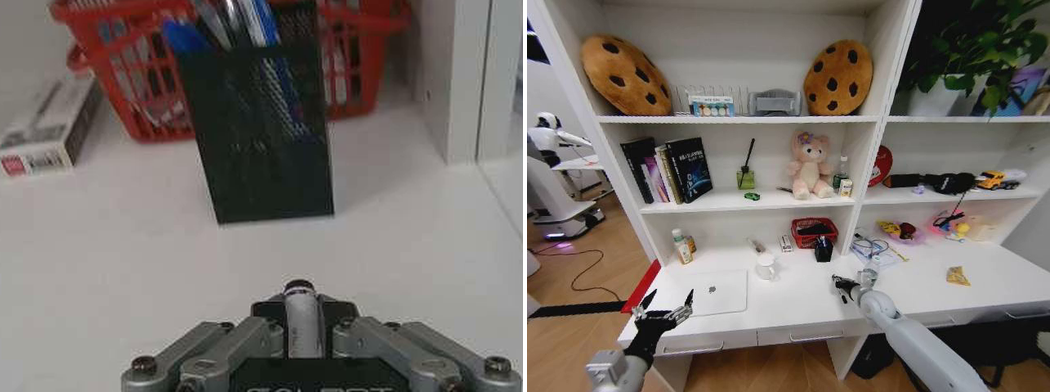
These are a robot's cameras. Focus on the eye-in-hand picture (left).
Depth estimate for the pen at (301,325), please.
=> about 7.4 inches
Assess if the surface at (503,318) is at a larger distance from the camera than the surface at (433,98). True or false?
=> false
Which lies at a shorter distance from the camera: the surface at (201,306) or the surface at (155,117)?
=> the surface at (201,306)
From where the camera is, is the surface at (103,378) the more distant one compared to the surface at (321,209)? True or false?
=> false
If you measured straight from the pen at (301,325) to the surface at (155,117) with a ruler, what would you get?
=> about 9.9 inches
Depth of the surface at (150,224) from the viewer?
=> about 13.1 inches
Determine the distance from the surface at (150,224) to the surface at (103,378).
=> about 4.4 inches
